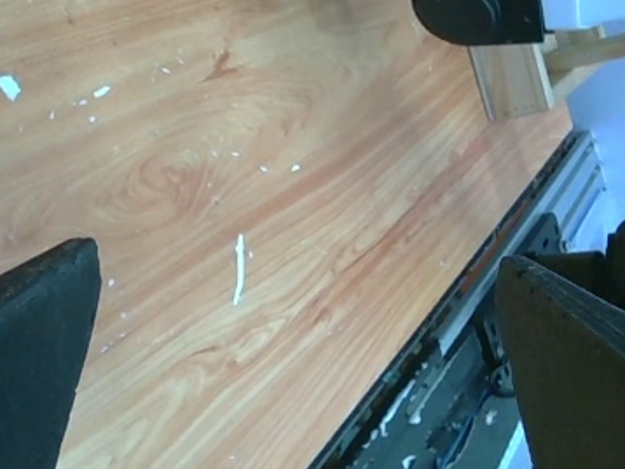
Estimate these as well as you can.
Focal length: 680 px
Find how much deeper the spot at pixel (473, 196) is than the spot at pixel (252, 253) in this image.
By about 20.4 cm.
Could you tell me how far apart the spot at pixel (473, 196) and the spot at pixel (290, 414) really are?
Approximately 26.7 cm.
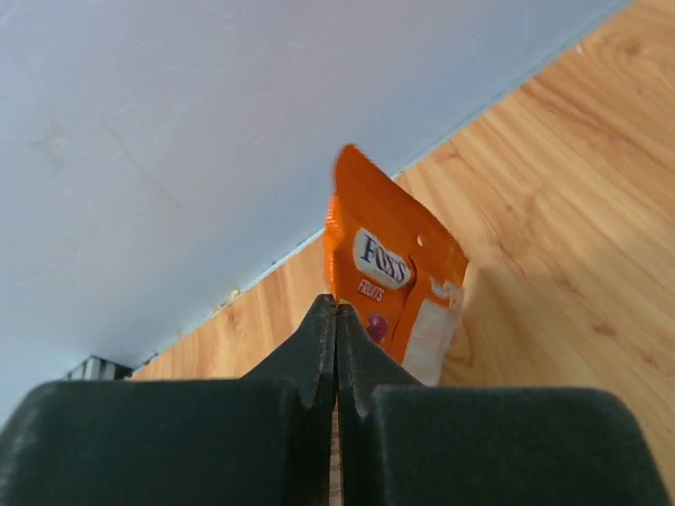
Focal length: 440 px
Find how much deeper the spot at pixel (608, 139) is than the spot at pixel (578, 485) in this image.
By about 22.3 cm.
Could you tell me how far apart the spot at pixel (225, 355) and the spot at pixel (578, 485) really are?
Approximately 36.4 cm.
